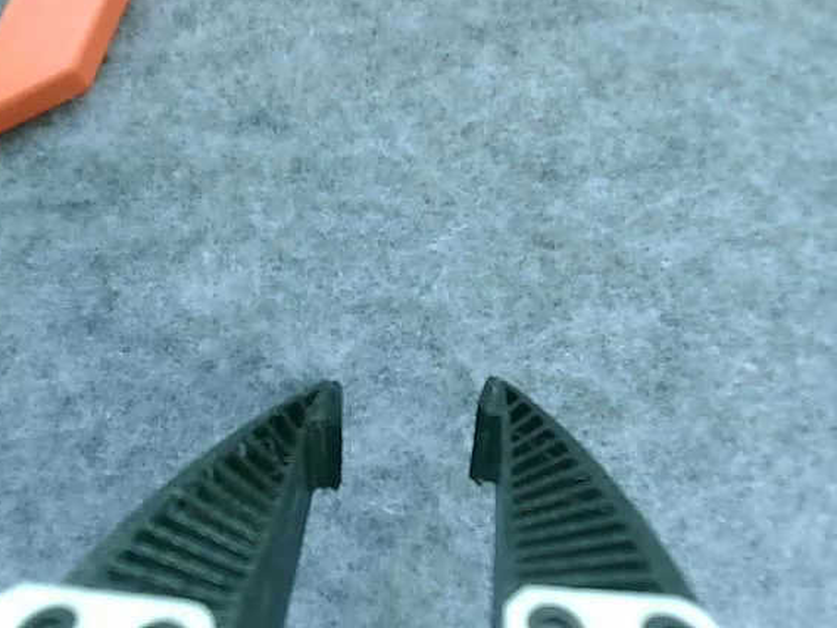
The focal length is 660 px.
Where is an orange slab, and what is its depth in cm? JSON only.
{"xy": [58, 24], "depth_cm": 16.5}
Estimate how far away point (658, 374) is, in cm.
14.5
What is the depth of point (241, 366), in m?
0.149
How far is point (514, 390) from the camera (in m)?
0.118
